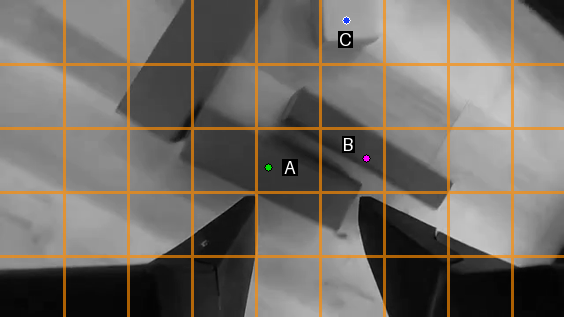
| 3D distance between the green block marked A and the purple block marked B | 4.3 cm |
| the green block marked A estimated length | 7.7 cm |
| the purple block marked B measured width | 1.6 cm |
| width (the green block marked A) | 2.6 cm |
